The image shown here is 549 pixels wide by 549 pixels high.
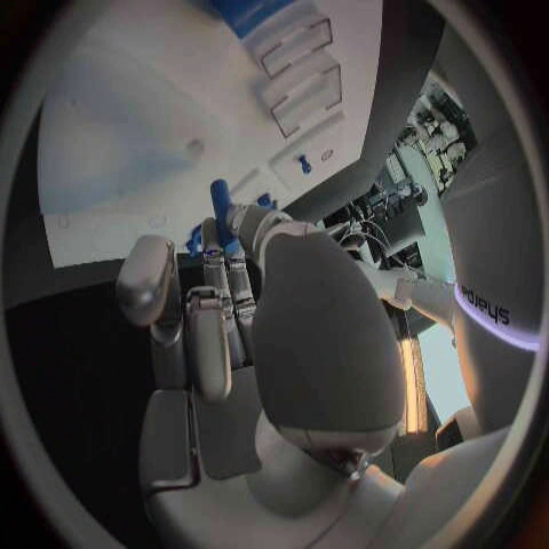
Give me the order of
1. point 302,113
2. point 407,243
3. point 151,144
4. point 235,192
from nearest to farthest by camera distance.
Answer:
point 151,144 → point 302,113 → point 235,192 → point 407,243

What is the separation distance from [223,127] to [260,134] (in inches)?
1.67

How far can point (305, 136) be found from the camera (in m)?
0.16

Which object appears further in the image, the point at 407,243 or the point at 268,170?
the point at 407,243

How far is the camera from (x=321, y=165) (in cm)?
23.4

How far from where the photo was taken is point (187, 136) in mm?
97

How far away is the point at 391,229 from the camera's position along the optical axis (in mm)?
1159

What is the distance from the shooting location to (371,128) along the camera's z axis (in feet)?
0.60

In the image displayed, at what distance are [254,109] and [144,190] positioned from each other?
12.3 centimetres

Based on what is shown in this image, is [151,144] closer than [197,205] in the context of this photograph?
Yes

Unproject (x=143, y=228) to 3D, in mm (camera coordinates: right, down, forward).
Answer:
(-168, -48, 158)

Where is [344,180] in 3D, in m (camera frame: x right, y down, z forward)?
(0.194, -0.196, 0.350)

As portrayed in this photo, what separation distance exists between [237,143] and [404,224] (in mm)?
1638

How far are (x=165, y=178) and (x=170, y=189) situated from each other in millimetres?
17

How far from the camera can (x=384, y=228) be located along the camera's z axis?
46.62 inches

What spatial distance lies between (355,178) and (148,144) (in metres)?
0.47

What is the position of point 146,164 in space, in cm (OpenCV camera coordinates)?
(-10.7, -7.5, 9.4)

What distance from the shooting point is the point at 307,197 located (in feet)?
1.15

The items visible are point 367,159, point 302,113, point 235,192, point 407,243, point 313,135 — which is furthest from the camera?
point 407,243

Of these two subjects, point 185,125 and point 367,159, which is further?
point 367,159

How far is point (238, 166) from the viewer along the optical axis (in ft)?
0.54

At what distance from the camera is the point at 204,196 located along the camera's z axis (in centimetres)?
18.0

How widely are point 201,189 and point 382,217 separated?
156.6 cm
